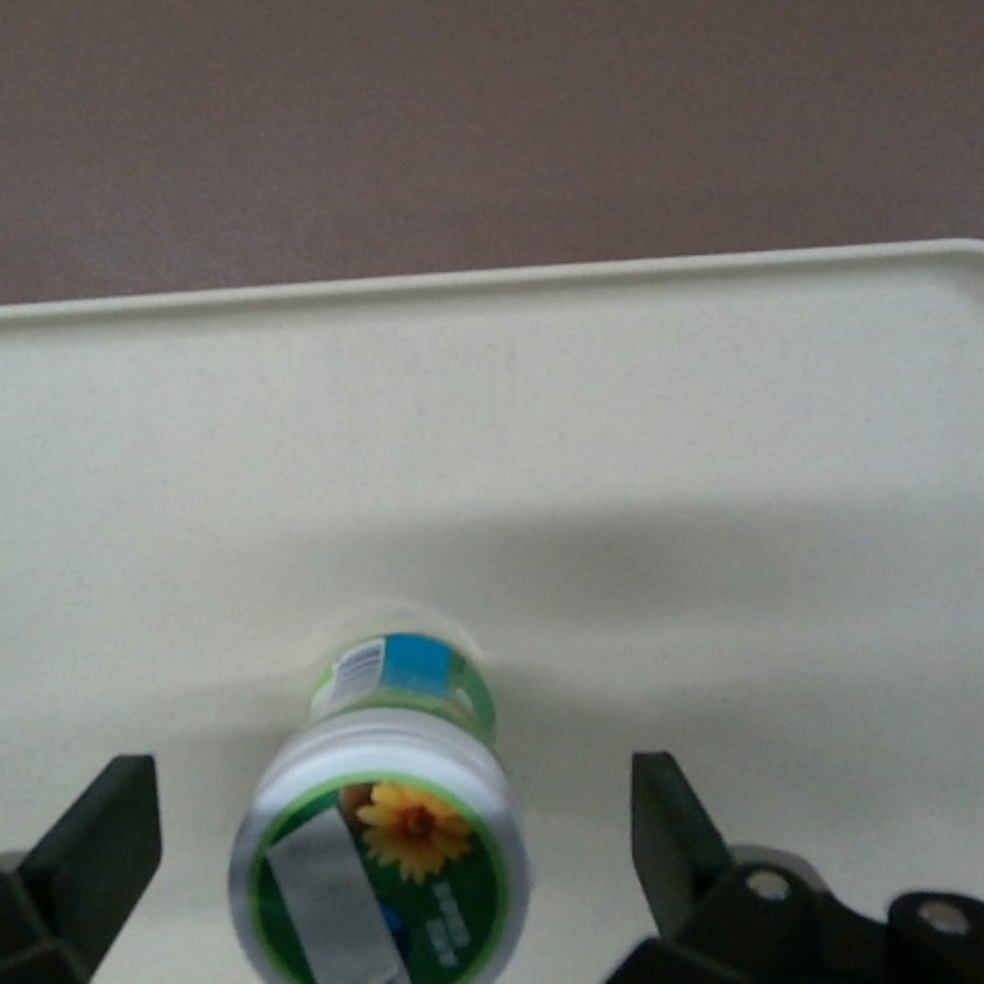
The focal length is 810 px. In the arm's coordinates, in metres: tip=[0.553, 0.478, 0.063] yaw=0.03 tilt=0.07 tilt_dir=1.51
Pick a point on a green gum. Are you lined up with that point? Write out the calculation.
Green gum: at (384, 846)
Going straight down, the gripper lands at: (398, 759)
Gap right in the image ≈ -0.002 m
Gap up in the image ≈ -0.010 m
Image right, in the arm's axes = (cos(yaw), sin(yaw)) = (cos(0.03), sin(0.03)) = (1.000, 0.030)
Image up, in the arm's axes = (-sin(yaw), cos(yaw)) = (-0.030, 1.000)
Move = gap right * image right + gap up * image up = -0.002 * (1.000, 0.030) + (-0.010) * (-0.030, 1.000) = (-0.002, -0.010) m
Goal = tip + move = (0.553, 0.478) + (-0.002, -0.010) = (0.551, 0.468) m
Length of the move = sqrt((-0.002)^2 + (-0.010)^2) = 0.010 m
Lined up (within 0.02 m)? 0.010 < 0.02, so yes
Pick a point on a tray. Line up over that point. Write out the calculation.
Tray: at (945, 608)
Going straight down, the gripper lands at: (398, 759)
Gap right in the image ≈ 0.150 m
Gap up in the image ≈ 0.010 m
Image right, in the arm's axes = (cos(yaw), sin(yaw)) = (cos(0.03), sin(0.03)) = (1.000, 0.030)
Image up, in the arm's axes = (-sin(yaw), cos(yaw)) = (-0.030, 1.000)
Move = gap right * image right + gap up * image up = 0.150 * (1.000, 0.030) + 0.010 * (-0.030, 1.000) = (0.150, 0.014) m
Goal = tip + move = (0.553, 0.478) + (0.150, 0.014) = (0.703, 0.492) m
Length of the move = sqrt(0.150^2 + 0.014^2) = 0.151 m
Lined up before moving (within 0.02 m)? 0.151 >= 0.02, so no
